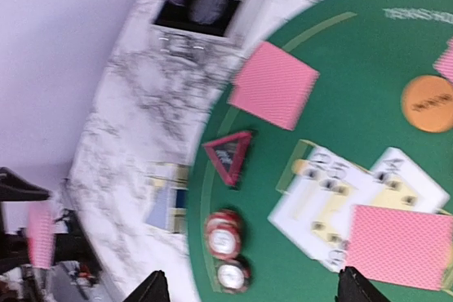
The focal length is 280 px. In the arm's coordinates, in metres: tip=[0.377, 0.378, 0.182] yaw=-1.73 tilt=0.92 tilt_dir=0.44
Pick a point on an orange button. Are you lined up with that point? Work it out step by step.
Orange button: pixel (431, 100)
Going straight down, the gripper lands at: (364, 242)
Error right in the image ≈ 0.072 m
Error up in the image ≈ 0.112 m
Image right, in the arm's axes = (cos(yaw), sin(yaw)) = (cos(-1.73), sin(-1.73)) = (-0.159, -0.987)
Image up, in the arm's axes = (-sin(yaw), cos(yaw)) = (0.987, -0.159)
Move = error right × image right + error up × image up = 0.072 × (-0.159, -0.987) + 0.112 × (0.987, -0.159) = (0.099, -0.089) m
Goal = tip + move = (0.377, 0.378) + (0.099, -0.089) = (0.476, 0.289) m
Length of the move = √(0.099² + (-0.089)²) = 0.133 m
Lined up (within 0.02 m)? 0.133 ≥ 0.02, so no
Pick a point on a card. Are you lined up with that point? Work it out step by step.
Card: pixel (401, 186)
Going straight down, the gripper lands at: (364, 242)
Error right in the image ≈ 0.035 m
Error up in the image ≈ 0.045 m
Image right, in the arm's axes = (cos(yaw), sin(yaw)) = (cos(-1.73), sin(-1.73)) = (-0.159, -0.987)
Image up, in the arm's axes = (-sin(yaw), cos(yaw)) = (0.987, -0.159)
Move = error right × image right + error up × image up = 0.035 × (-0.159, -0.987) + 0.045 × (0.987, -0.159) = (0.039, -0.042) m
Goal = tip + move = (0.377, 0.378) + (0.039, -0.042) = (0.416, 0.336) m
Length of the move = √(0.039² + (-0.042)²) = 0.057 m
Lined up (within 0.02 m)? 0.057 ≥ 0.02, so no
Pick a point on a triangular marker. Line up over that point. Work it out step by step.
Triangular marker: pixel (226, 152)
Going straight down, the gripper lands at: (364, 242)
Error right in the image ≈ -0.139 m
Error up in the image ≈ 0.098 m
Image right, in the arm's axes = (cos(yaw), sin(yaw)) = (cos(-1.73), sin(-1.73)) = (-0.159, -0.987)
Image up, in the arm's axes = (-sin(yaw), cos(yaw)) = (0.987, -0.159)
Move = error right × image right + error up × image up = -0.139 × (-0.159, -0.987) + 0.098 × (0.987, -0.159) = (0.119, 0.122) m
Goal = tip + move = (0.377, 0.378) + (0.119, 0.122) = (0.496, 0.500) m
Length of the move = √(0.119² + 0.122²) = 0.170 m
Already lined up (within 0.02 m)? 0.170 ≥ 0.02, so no
